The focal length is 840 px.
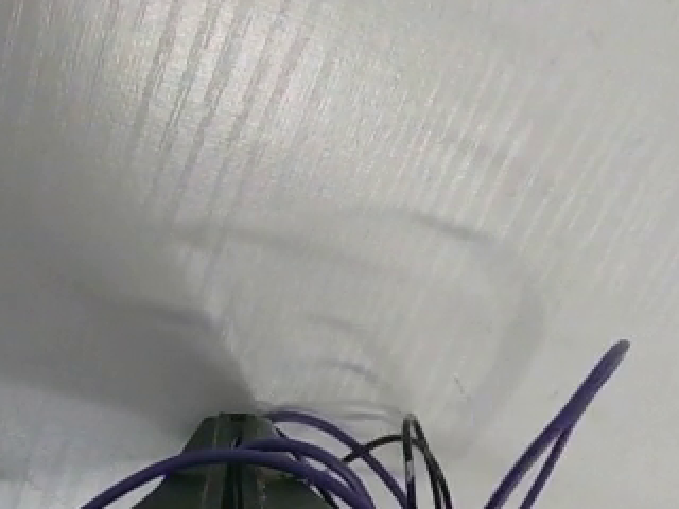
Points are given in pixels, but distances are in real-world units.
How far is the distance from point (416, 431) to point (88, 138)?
0.084 metres

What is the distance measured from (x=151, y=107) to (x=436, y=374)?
7.5 cm

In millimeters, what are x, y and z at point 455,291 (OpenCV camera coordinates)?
(20, 7, 154)

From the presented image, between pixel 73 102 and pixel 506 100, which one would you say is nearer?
pixel 73 102

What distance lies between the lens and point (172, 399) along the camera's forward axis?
0.457ft

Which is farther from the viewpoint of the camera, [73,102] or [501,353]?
[501,353]

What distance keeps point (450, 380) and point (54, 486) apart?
7.7cm

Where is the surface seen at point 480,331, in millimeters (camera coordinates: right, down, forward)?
(26, 15, 160)

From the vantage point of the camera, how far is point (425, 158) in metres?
0.141

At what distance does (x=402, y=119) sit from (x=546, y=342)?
58 mm

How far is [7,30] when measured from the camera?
108mm

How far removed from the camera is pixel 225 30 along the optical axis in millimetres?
120

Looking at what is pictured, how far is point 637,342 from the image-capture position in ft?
0.583

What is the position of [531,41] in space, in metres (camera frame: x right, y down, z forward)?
(0.030, -0.034, 0.141)

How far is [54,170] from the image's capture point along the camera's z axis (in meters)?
0.117

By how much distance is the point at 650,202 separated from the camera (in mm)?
164

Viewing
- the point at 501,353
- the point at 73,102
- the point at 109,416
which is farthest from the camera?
the point at 501,353

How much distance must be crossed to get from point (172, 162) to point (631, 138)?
0.083 m

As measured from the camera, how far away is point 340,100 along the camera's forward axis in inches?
5.16

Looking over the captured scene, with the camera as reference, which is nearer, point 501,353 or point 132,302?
point 132,302

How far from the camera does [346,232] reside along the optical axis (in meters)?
0.140

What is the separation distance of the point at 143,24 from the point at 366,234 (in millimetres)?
50

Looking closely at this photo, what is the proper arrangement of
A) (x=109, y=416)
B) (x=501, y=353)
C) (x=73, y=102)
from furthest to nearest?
(x=501, y=353) → (x=109, y=416) → (x=73, y=102)
